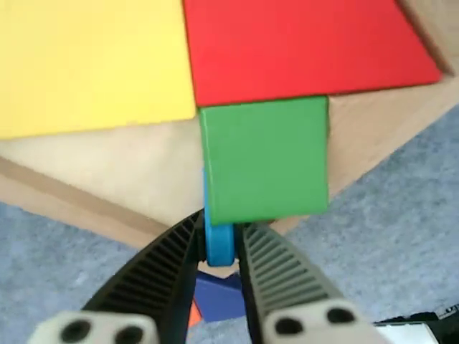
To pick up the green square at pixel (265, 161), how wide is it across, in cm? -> Roughly 3.6 cm.
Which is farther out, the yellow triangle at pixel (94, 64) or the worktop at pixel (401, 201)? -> The worktop is more distant.
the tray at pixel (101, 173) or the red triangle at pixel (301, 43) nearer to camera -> The red triangle is closest.
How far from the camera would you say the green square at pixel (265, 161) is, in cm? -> Depth: 9.5 cm.
